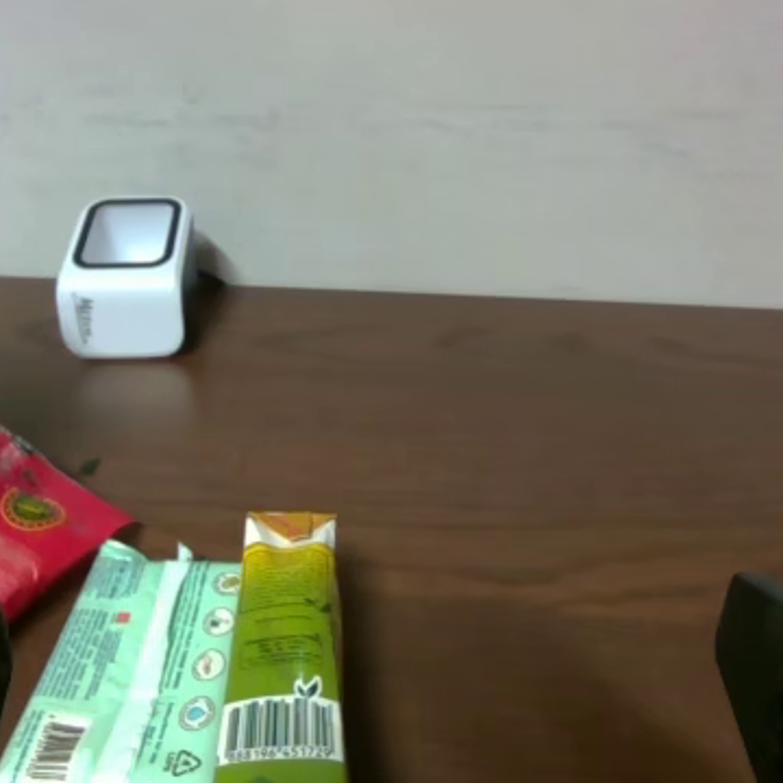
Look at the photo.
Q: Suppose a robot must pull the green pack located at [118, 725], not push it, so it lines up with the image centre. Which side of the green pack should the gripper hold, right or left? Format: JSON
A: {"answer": "right"}
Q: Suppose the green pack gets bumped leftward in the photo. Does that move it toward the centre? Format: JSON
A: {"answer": "no"}
